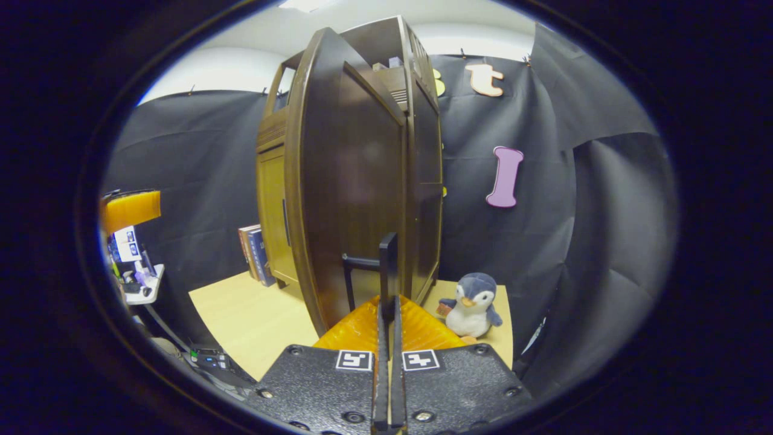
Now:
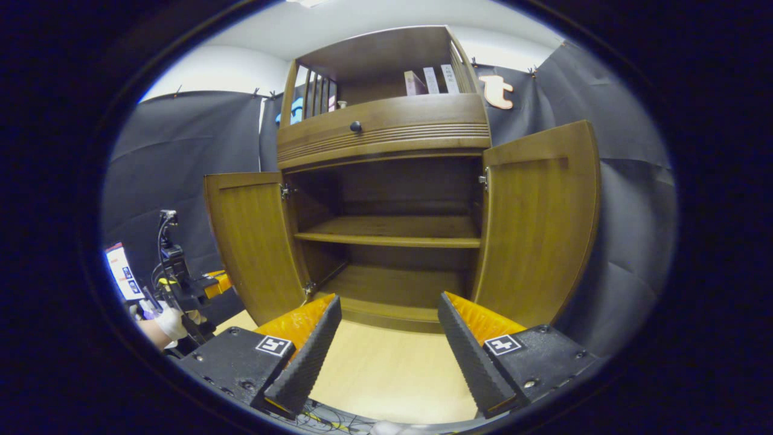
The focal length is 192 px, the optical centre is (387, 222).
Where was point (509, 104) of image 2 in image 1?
[499, 91]
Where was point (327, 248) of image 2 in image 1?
hidden
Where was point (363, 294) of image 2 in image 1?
hidden
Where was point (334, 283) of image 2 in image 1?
hidden
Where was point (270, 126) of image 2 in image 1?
hidden
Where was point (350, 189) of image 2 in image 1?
hidden
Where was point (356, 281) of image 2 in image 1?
hidden
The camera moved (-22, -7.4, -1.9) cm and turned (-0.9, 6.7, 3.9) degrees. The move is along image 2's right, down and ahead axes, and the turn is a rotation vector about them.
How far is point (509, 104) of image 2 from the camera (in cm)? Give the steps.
Same point in image 1: (499, 91)
Lens distortion: too large to triangulate
Estimated depth ~ 69.9 cm
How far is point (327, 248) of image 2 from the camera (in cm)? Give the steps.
Same point in image 1: hidden, so can't triangulate
Estimated depth ~ 75.2 cm
